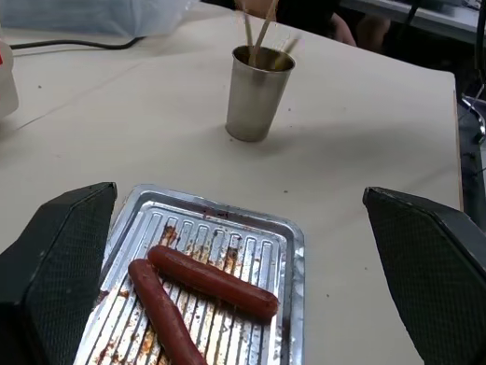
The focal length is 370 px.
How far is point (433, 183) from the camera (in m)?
0.365
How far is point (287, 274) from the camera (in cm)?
24.8
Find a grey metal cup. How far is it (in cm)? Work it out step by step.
Location: (257, 87)
Endpoints: (256, 141), (264, 48)
Size in pixels = √((264 - 256)² + (141 - 48)²) = 93 px
Physical size ≈ 9.6 cm
Distance from the camera = focal length × physical size / size in pixels = 370 × 9.6 / 93 = 38.2 cm
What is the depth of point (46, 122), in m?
0.364
